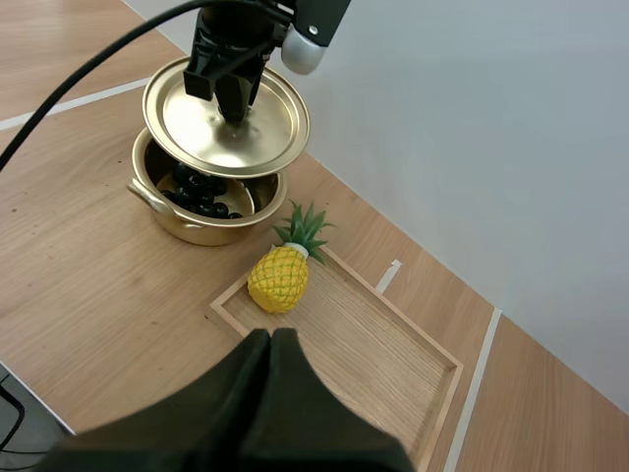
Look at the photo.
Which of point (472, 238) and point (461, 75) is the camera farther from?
Point (472, 238) sits farther back.
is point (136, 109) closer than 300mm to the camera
no
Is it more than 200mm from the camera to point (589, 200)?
yes
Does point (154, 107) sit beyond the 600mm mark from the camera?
no
